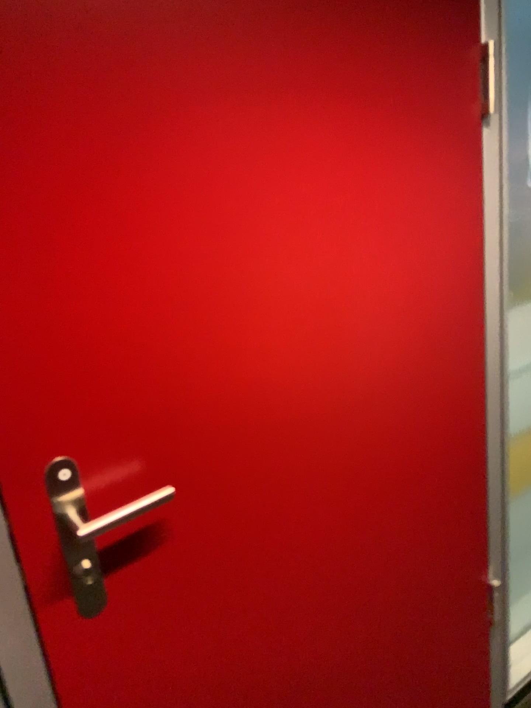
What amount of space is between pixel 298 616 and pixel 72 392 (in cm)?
59

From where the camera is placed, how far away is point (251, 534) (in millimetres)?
929

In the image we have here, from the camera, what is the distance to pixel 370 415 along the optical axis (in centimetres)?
104

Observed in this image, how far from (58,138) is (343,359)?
0.55m

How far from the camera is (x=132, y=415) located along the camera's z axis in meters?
0.78

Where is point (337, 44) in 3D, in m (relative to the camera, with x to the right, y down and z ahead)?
(0.11, -0.45, 0.87)

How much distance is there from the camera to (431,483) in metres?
1.18

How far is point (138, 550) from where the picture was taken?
2.67 ft

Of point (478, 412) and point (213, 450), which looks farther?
point (478, 412)

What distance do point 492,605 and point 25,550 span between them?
1136 mm

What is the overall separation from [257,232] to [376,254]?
0.80 feet

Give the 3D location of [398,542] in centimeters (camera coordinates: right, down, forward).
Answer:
(26, 39, 115)

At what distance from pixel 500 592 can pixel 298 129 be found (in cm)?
118

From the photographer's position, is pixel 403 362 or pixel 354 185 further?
pixel 403 362

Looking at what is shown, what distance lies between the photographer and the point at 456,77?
103cm

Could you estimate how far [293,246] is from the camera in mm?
886

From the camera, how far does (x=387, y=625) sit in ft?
3.83

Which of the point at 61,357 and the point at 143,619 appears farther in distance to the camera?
the point at 143,619

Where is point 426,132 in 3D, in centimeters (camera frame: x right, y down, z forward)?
(28, -37, 101)

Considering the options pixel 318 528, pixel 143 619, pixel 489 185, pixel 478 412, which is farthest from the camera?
pixel 478 412

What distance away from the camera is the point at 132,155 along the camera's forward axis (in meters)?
0.72

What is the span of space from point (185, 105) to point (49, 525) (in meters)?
0.56

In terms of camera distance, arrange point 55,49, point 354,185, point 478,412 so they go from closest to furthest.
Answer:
point 55,49
point 354,185
point 478,412
